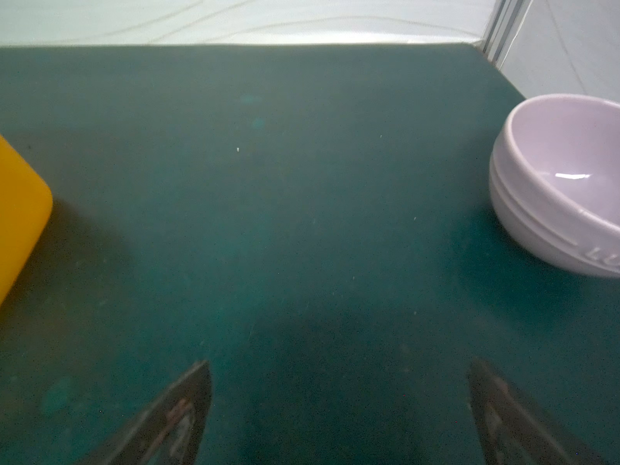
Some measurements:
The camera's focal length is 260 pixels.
how far in front of the tool tip is the lilac bowl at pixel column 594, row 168, along the approach
I need it in centimeters. Format: JSON
Answer:
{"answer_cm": 12.0}
How much should the hand move in the plane normal to the approach direction to point right at the lilac bowl in centimeters? Format: JSON Use signs: + is right and down.
Answer:
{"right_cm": 18.4, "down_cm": -4.2}
